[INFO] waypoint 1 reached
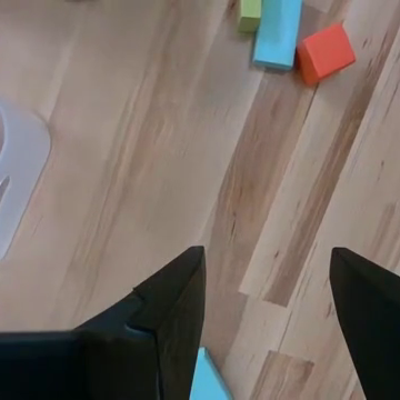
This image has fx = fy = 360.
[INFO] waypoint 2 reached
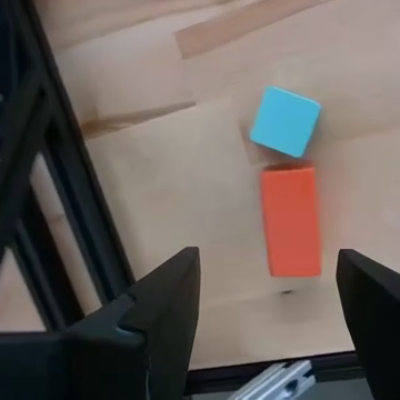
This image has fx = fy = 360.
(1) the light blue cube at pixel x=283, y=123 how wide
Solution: Roughly 31 mm
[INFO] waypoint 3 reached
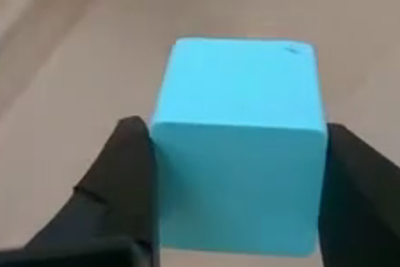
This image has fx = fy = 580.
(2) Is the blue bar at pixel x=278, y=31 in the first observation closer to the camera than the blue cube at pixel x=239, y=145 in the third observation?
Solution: No
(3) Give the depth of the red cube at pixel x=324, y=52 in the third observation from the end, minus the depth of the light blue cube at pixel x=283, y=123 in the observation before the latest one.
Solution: 68 mm
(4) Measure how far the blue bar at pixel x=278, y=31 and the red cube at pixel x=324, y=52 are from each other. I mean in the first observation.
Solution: Roughly 38 mm
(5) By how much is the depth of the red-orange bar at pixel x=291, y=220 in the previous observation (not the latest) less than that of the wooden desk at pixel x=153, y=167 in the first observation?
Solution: 77 mm
